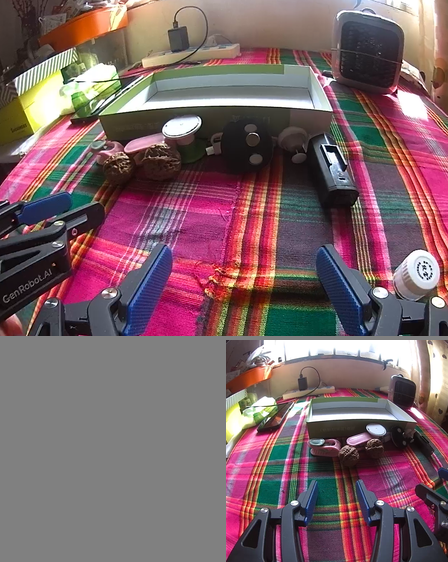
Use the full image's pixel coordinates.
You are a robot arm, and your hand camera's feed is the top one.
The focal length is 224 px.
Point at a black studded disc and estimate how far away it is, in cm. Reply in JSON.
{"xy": [247, 150], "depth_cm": 17.2}
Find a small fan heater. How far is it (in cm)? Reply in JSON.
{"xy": [367, 54], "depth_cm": 25.0}
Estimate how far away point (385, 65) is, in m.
0.248
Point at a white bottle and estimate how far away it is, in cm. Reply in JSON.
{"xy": [417, 275], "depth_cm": 8.8}
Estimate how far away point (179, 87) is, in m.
0.312
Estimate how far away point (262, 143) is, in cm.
17.3
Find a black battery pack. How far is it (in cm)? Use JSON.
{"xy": [333, 170], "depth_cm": 14.3}
